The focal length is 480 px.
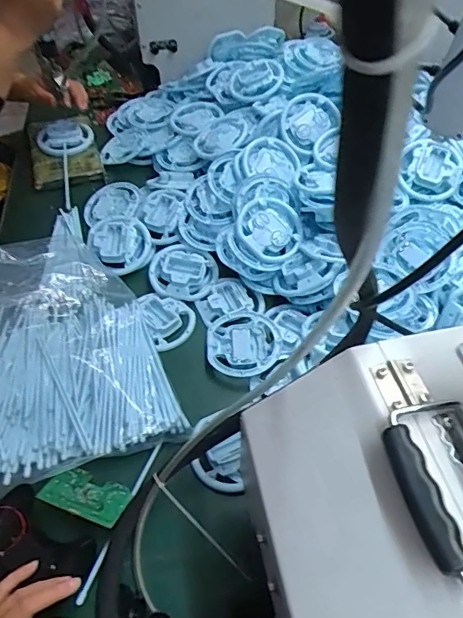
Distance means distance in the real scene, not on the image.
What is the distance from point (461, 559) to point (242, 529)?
1.147 feet

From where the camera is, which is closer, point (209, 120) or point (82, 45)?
point (209, 120)

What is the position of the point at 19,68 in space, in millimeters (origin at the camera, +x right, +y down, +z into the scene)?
(-429, -486, 978)

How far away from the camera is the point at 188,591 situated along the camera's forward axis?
1.684 feet

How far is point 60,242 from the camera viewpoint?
77.2cm

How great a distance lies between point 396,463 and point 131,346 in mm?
436

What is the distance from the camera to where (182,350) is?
0.69 metres

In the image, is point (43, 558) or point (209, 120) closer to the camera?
point (43, 558)

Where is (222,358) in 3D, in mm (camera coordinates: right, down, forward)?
(-13, 68, 666)

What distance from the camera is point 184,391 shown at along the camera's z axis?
639mm

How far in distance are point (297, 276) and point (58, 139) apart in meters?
0.60

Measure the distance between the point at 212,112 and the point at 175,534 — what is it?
2.704ft

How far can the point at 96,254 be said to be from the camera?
0.77m

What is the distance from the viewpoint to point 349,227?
200 millimetres

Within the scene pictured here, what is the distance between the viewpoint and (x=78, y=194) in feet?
3.15

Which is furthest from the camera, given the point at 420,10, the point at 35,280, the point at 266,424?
the point at 35,280

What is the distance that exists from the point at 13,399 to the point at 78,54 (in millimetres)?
953

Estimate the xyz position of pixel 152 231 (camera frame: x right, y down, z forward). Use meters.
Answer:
(-0.135, -0.133, 0.827)

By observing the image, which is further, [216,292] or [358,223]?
[216,292]

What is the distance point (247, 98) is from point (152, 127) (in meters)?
0.22

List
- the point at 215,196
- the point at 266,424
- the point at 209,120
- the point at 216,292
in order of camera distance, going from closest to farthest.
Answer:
the point at 266,424 < the point at 216,292 < the point at 215,196 < the point at 209,120

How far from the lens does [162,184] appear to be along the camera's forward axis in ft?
2.90

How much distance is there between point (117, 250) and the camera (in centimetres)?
77.1
